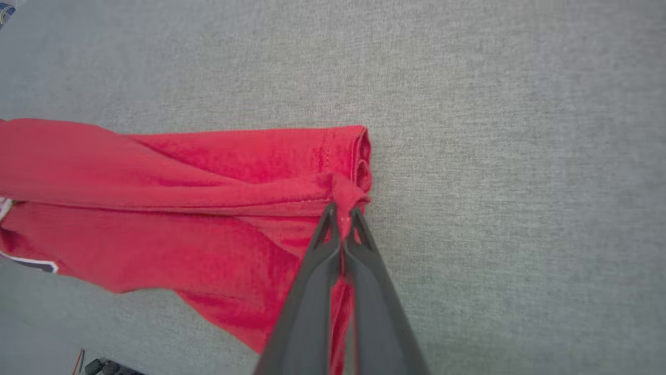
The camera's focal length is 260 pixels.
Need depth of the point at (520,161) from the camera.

Approximately 0.115 m.

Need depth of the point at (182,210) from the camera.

Approximately 0.142 m.

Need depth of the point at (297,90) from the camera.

Approximately 0.154 m.

